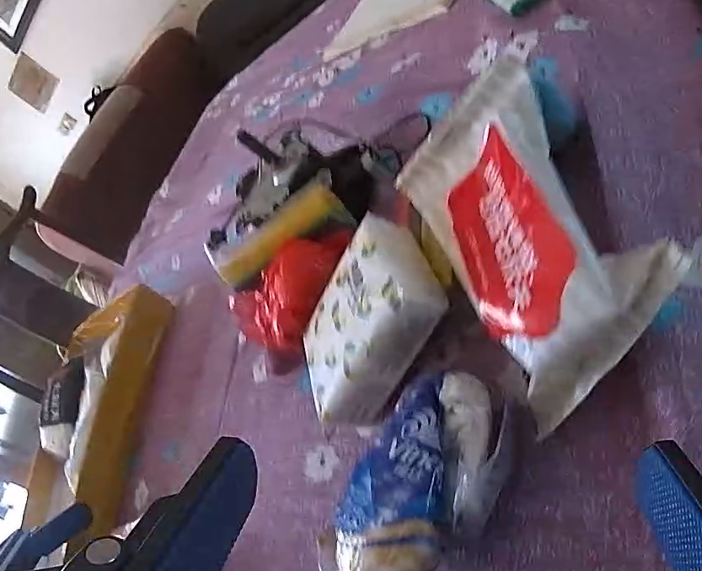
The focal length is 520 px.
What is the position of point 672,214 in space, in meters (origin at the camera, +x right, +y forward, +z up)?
(0.113, 0.157, 0.026)

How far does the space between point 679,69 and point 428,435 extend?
0.623ft

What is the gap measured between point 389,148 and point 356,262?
0.139m

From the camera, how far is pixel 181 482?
31.8 centimetres

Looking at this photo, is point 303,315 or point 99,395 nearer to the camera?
point 303,315

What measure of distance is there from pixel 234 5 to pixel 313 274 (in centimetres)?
169.8

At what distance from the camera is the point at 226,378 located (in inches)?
13.09

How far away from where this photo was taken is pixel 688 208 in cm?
15.4

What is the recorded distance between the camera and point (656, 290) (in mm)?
116

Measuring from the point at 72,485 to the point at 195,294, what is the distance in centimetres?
19.9

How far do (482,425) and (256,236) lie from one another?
6.67 inches

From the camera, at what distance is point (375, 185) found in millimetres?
311

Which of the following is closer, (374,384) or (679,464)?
(679,464)

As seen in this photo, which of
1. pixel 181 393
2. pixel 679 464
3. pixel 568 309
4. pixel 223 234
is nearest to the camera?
pixel 679 464

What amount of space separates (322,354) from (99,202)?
1520 millimetres

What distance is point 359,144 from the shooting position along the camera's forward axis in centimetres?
32.7

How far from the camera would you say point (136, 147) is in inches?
63.92

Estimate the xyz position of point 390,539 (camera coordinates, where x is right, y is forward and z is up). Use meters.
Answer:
(0.009, 0.141, -0.075)

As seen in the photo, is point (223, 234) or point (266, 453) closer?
point (266, 453)

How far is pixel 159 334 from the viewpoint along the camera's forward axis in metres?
0.456

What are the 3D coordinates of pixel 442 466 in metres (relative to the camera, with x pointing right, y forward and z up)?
(0.027, 0.153, -0.057)

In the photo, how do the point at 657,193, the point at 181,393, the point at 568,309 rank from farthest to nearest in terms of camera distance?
1. the point at 181,393
2. the point at 657,193
3. the point at 568,309

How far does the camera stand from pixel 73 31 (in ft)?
6.408
